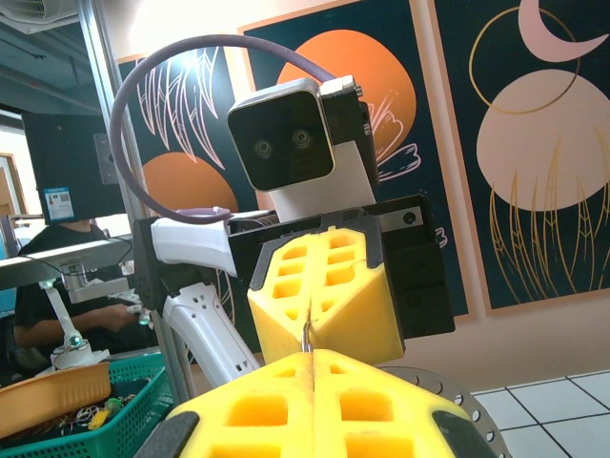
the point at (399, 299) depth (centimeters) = 18.3
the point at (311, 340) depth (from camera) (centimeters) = 10.9
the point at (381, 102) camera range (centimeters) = 68.7
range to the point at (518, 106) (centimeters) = 67.4
